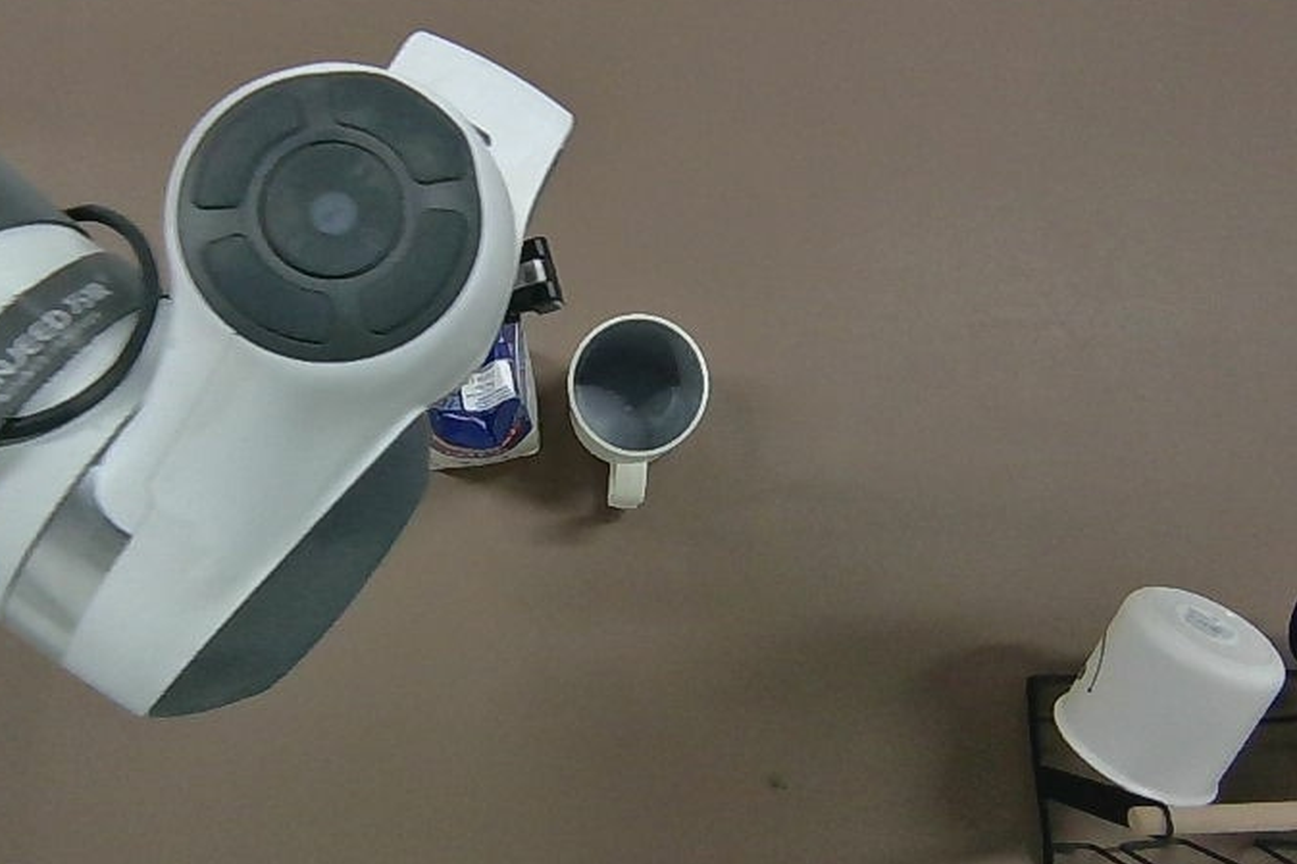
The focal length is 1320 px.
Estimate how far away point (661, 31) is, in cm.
88.5
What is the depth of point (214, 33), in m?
0.887
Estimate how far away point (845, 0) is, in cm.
88.7
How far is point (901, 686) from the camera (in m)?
0.843
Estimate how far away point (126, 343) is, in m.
0.331
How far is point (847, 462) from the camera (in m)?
0.853
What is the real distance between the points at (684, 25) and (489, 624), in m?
0.419
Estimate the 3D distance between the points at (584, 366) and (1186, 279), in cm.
40.3
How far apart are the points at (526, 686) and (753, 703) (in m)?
0.145
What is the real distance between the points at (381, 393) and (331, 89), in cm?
7.0
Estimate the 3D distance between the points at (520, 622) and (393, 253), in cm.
57.3
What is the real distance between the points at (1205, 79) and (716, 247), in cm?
34.7
